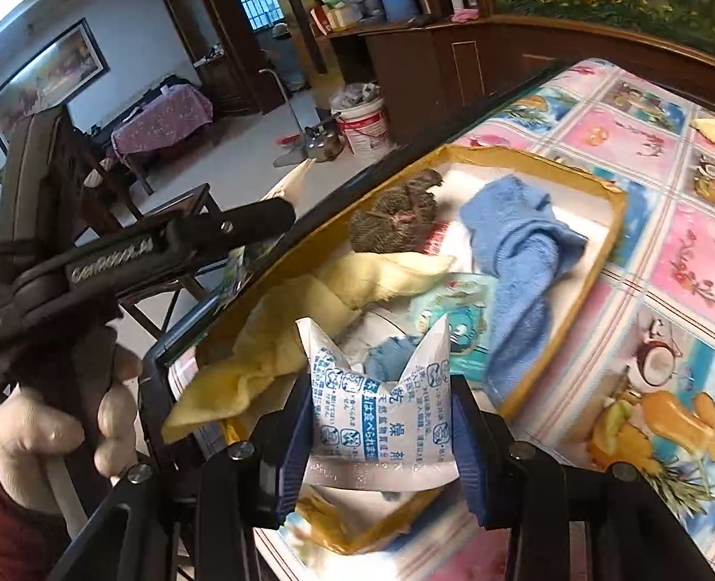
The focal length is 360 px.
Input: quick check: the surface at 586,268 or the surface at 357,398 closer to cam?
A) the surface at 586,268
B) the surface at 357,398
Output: B)
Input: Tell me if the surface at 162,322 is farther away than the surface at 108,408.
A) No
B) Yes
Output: B)
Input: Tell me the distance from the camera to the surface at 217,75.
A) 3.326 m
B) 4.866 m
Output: A)
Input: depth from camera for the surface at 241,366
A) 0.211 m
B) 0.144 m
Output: A)
